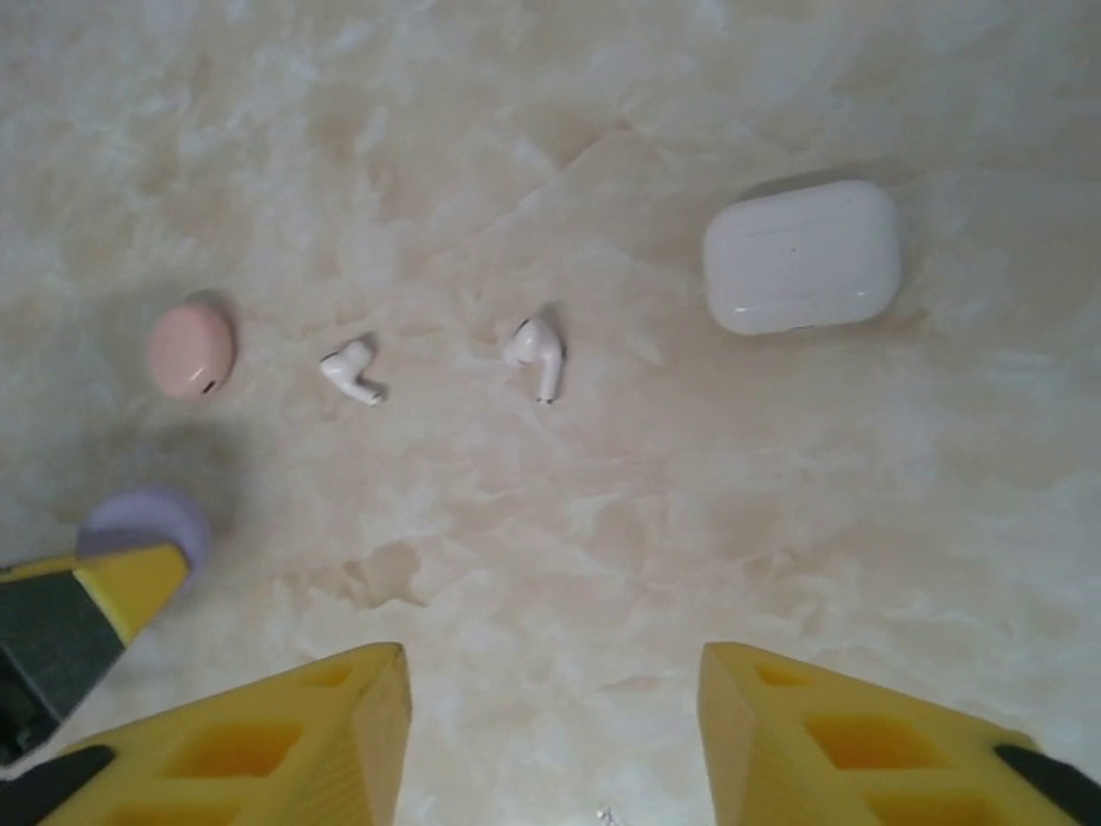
Prompt: If you stood where the camera is, facing the same way, which way, right or left, would you turn your head to look straight at the white charging case at column 802, row 257? Return JSON.
Response: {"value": "right"}

Prompt: Which way should the camera pan to bring the pink case at column 190, row 348 to the middle of the frame: left or right? Return JSON.
Response: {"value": "left"}

